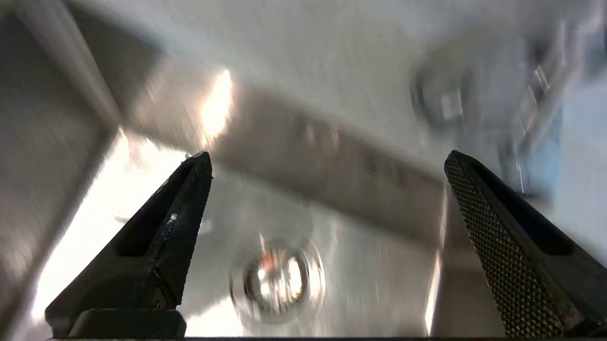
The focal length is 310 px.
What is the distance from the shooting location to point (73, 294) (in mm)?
63

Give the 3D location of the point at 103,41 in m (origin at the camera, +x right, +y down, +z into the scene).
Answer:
(-0.133, -0.088, 0.201)

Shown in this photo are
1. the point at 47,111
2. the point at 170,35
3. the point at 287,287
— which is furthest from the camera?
the point at 287,287

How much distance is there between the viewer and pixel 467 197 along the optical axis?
0.102 meters

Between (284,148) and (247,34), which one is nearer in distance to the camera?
(247,34)

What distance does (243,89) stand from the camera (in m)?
0.212

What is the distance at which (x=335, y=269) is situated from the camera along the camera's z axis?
43.8 cm

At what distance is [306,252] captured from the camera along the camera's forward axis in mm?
423

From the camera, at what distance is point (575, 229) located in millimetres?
295

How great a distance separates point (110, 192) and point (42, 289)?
0.110 metres

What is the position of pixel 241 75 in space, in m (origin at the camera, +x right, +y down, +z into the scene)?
(-0.041, -0.065, 0.199)

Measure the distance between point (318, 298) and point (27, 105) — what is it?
37.3cm

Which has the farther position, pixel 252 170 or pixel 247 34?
pixel 252 170

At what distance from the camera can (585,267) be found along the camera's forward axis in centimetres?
7.0

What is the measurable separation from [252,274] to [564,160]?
0.363m

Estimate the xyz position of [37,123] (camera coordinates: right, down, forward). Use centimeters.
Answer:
(-19.5, -3.7, 22.3)

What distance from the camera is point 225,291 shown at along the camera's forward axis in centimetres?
37.8

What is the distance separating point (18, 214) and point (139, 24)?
185 millimetres

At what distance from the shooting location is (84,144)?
0.298 meters

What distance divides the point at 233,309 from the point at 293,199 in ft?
0.513

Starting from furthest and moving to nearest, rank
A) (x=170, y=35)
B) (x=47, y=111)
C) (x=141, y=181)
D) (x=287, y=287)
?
(x=287, y=287) > (x=141, y=181) > (x=47, y=111) > (x=170, y=35)

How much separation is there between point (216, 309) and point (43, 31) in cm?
31.7

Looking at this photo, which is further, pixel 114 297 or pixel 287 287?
pixel 287 287
